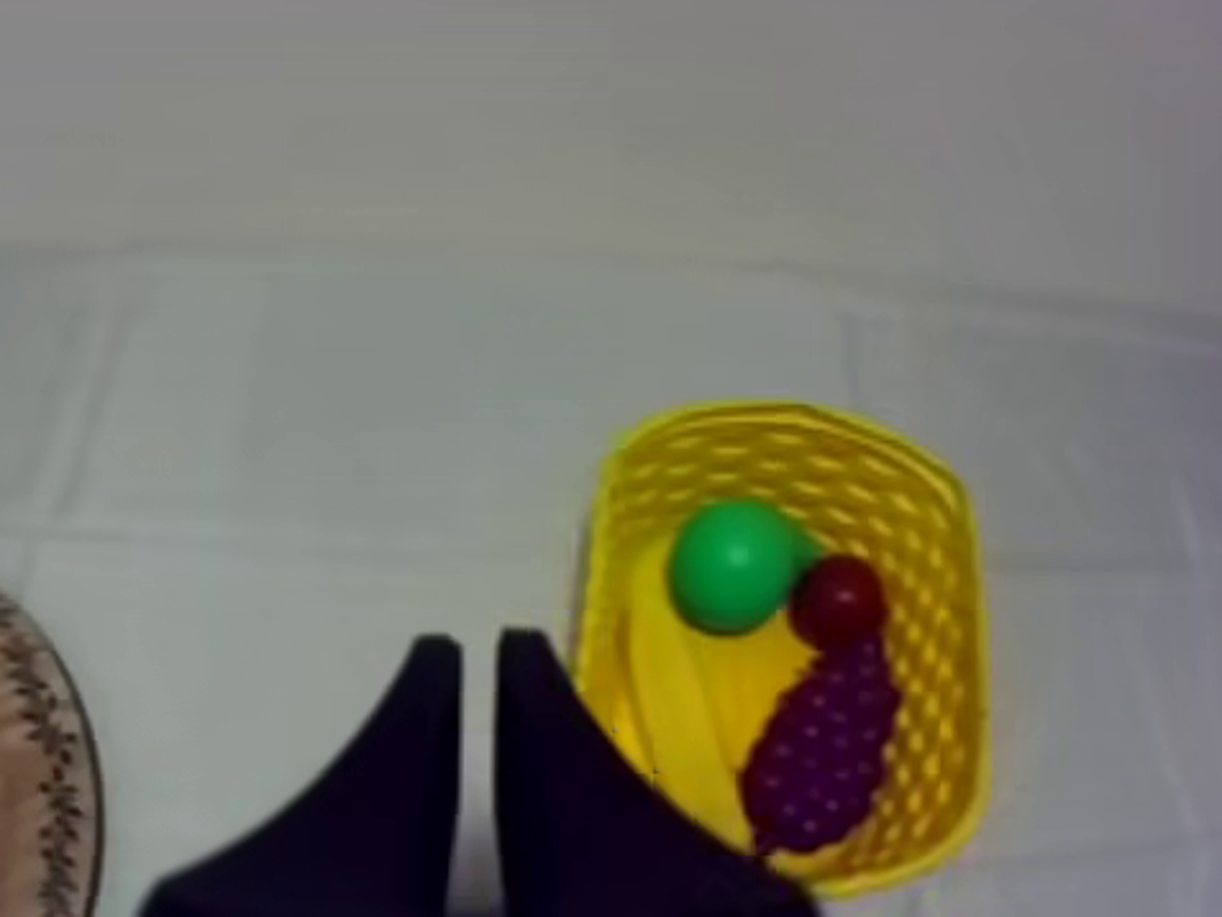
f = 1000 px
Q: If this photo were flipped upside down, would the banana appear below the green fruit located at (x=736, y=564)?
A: no
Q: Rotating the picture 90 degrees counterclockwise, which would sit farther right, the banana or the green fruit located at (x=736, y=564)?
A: the banana
